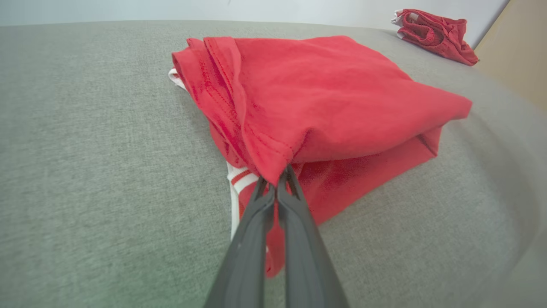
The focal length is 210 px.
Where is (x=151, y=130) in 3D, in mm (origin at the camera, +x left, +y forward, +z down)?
(84, 143, -22)

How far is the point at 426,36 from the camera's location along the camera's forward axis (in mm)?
399

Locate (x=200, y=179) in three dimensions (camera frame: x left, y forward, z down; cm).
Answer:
(4.5, 12.9, 1.1)

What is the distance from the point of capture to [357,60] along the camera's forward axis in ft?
0.62

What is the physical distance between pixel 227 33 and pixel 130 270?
28.9 centimetres

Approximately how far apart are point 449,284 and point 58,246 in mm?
219

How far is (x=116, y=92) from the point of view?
15.9 cm

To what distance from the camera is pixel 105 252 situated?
3.84 inches

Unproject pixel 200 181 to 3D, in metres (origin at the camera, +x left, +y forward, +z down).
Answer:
(0.045, 0.128, 0.011)

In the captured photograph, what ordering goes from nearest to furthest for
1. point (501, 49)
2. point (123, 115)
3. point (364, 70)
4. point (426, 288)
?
1. point (426, 288)
2. point (123, 115)
3. point (364, 70)
4. point (501, 49)

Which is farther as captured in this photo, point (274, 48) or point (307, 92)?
point (274, 48)

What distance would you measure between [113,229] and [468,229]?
0.24 m

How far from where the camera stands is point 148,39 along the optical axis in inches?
9.07

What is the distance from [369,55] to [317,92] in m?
0.11

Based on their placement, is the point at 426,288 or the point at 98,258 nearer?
the point at 98,258

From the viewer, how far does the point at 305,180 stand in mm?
141

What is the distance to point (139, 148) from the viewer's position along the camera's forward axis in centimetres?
13.3

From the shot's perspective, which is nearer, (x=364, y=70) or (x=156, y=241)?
(x=156, y=241)

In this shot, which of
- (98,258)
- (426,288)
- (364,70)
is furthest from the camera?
(364,70)

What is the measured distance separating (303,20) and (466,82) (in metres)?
0.45

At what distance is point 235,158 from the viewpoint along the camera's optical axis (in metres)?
0.13

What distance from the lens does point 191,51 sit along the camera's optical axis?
152 mm

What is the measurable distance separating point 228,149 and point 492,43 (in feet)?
5.05
